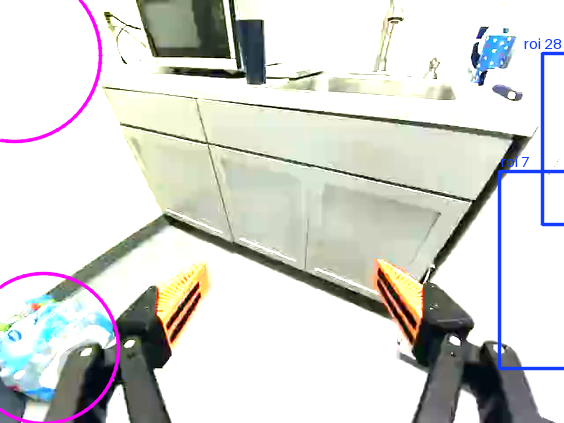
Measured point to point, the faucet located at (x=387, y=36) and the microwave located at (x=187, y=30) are 71.5 cm apart.
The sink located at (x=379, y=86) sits 79.3 cm from the camera.
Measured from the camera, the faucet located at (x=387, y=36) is 71.1 cm away.
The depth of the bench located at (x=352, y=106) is 49.9 cm.
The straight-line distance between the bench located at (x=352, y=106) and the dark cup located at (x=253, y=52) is 36.1 cm.
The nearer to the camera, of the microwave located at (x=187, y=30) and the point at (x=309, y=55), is the microwave located at (x=187, y=30).
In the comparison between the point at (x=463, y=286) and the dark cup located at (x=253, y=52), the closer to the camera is the point at (x=463, y=286).
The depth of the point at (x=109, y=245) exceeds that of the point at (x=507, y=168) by 65.4 cm.
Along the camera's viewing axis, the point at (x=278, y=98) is 57.1 cm out.
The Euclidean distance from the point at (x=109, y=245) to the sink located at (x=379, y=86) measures 147.0 cm.
